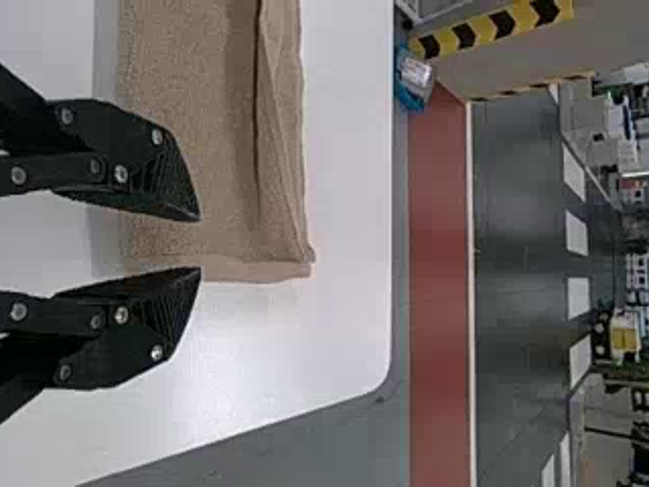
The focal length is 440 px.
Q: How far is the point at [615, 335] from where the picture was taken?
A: Depth: 718.2 centimetres.
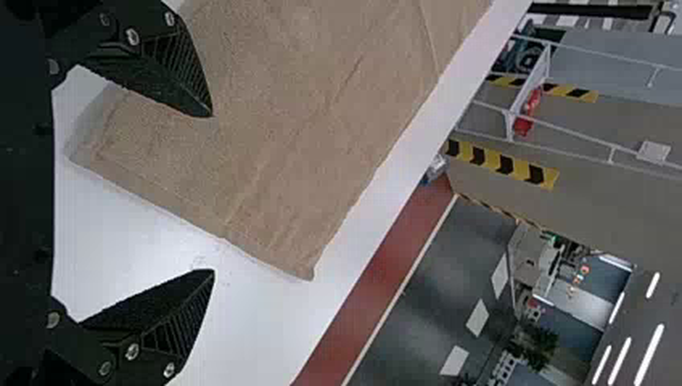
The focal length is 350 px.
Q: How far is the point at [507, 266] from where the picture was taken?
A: Depth: 726.2 centimetres.
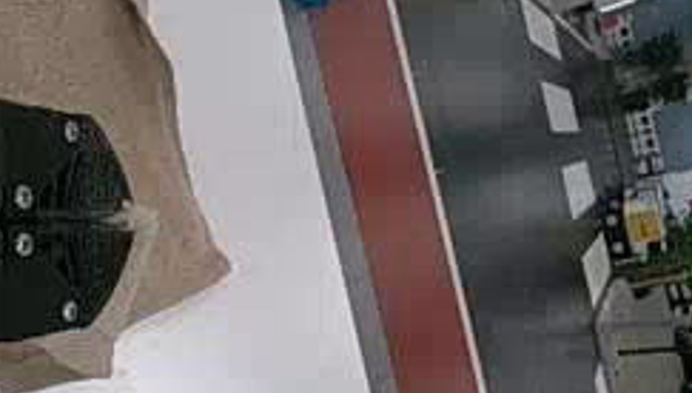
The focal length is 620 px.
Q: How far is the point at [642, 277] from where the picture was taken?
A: Depth: 793.5 centimetres.
